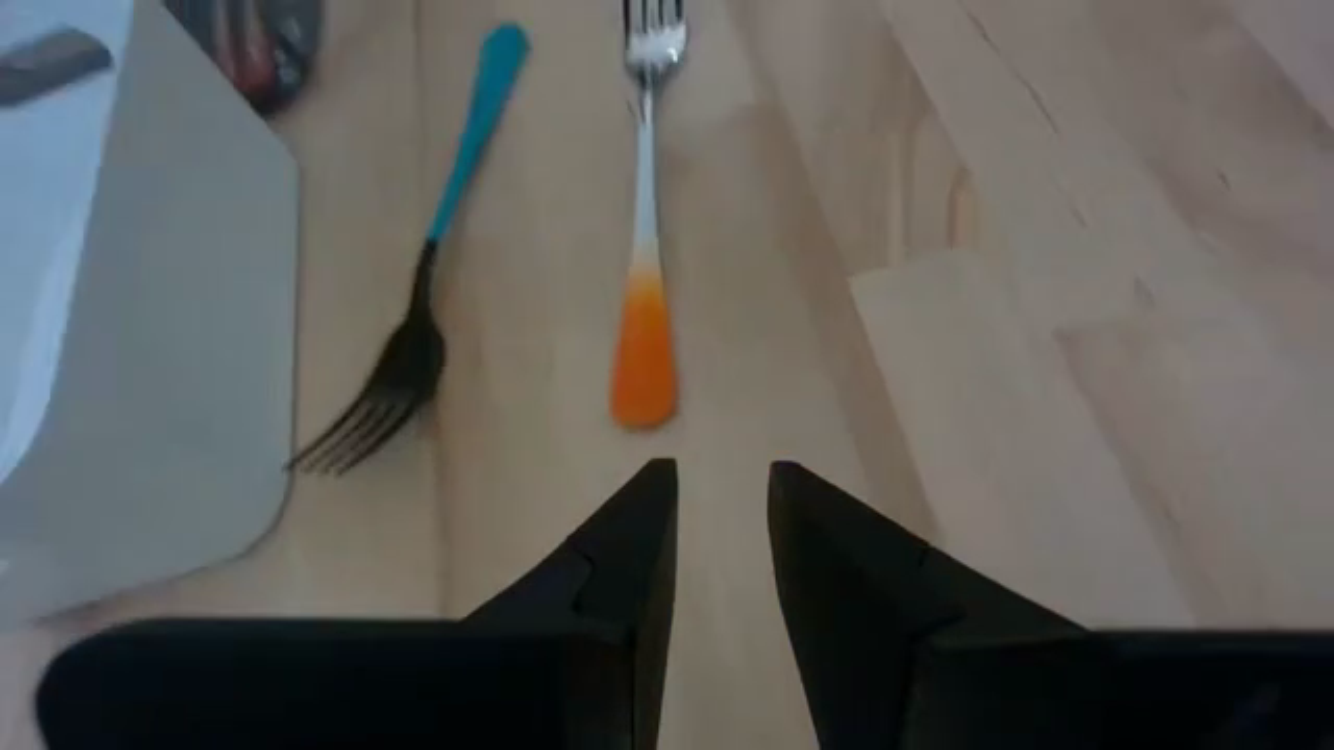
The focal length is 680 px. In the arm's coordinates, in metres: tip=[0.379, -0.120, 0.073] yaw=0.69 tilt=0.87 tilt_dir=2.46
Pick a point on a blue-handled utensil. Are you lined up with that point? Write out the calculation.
Blue-handled utensil: pixel (397, 392)
Where the gripper would land if it went straight down: (780, 591)
Error right in the picture ≈ -0.122 m
Error up in the picture ≈ 0.068 m
Picture right, in the arm's axes = (cos(yaw), sin(yaw)) = (cos(0.69), sin(0.69)) = (0.771, 0.637)
Picture up, in the arm's axes = (-sin(yaw), cos(yaw)) = (-0.637, 0.771)
Move = error right × picture right + error up × picture up = -0.122 × (0.771, 0.637) + 0.068 × (-0.637, 0.771) = (-0.137, -0.025) m
Target = tip + move = (0.379, -0.120) + (-0.137, -0.025) = (0.242, -0.145) m
Length of the move = √((-0.137)² + (-0.025)²) = 0.139 m
Lined up (within 0.02 m)? 0.139 ≥ 0.02, so no
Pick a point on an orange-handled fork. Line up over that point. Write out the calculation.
Orange-handled fork: pixel (640, 394)
Where the gripper would land if it went straight down: (780, 591)
Error right in the picture ≈ -0.037 m
Error up in the picture ≈ 0.058 m
Picture right, in the arm's axes = (cos(yaw), sin(yaw)) = (cos(0.69), sin(0.69)) = (0.771, 0.637)
Picture up, in the arm's axes = (-sin(yaw), cos(yaw)) = (-0.637, 0.771)
Move = error right × picture right + error up × picture up = -0.037 × (0.771, 0.637) + 0.058 × (-0.637, 0.771) = (-0.065, 0.021) m
Target = tip + move = (0.379, -0.120) + (-0.065, 0.021) = (0.314, -0.099) m
Length of the move = √((-0.065)² + 0.021²) = 0.068 m
Lined up before moving (within 0.02 m)? 0.068 ≥ 0.02, so no
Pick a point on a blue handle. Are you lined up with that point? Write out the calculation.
Blue handle: pixel (507, 42)
Where the gripper would land if it went straight down: (780, 591)
Error right in the picture ≈ -0.095 m
Error up in the picture ≈ 0.224 m
Picture right, in the arm's axes = (cos(yaw), sin(yaw)) = (cos(0.69), sin(0.69)) = (0.771, 0.637)
Picture up, in the arm's axes = (-sin(yaw), cos(yaw)) = (-0.637, 0.771)
Move = error right × picture right + error up × picture up = -0.095 × (0.771, 0.637) + 0.224 × (-0.637, 0.771) = (-0.216, 0.112) m
Target = tip + move = (0.379, -0.120) + (-0.216, 0.112) = (0.163, -0.008) m
Length of the move = √((-0.216)² + 0.112²) = 0.243 m
Lined up (within 0.02 m)? 0.243 ≥ 0.02, so no
